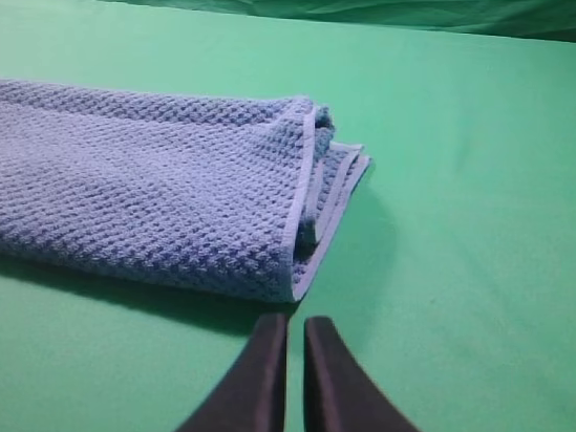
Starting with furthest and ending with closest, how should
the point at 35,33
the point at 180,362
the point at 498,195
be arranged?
the point at 35,33 > the point at 498,195 > the point at 180,362

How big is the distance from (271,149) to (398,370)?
16.7 cm

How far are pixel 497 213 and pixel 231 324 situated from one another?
19.4 centimetres

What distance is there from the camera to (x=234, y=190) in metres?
0.37

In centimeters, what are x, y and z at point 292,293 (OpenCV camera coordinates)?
(0.2, 3.6, 29.8)

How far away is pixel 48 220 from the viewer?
1.194ft

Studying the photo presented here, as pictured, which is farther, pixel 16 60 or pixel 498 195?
pixel 16 60

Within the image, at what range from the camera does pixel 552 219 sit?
0.41 m

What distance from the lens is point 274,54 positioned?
0.66m

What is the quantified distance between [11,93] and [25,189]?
16.1 centimetres

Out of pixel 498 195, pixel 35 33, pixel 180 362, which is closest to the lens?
pixel 180 362

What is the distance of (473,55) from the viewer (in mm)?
627

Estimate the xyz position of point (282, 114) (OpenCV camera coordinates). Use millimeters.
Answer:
(-4, -69, 440)

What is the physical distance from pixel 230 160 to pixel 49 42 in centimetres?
39.4

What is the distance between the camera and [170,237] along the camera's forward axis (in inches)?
12.96

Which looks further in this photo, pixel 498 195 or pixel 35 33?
pixel 35 33

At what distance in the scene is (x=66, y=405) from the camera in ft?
0.95

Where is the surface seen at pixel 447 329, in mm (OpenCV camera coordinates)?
(82, 59, 328)

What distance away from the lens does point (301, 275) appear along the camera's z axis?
0.34 meters

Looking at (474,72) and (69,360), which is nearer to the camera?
(69,360)

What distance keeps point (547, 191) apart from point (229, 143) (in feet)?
0.72

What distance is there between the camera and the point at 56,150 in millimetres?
442

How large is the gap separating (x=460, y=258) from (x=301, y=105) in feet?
0.48
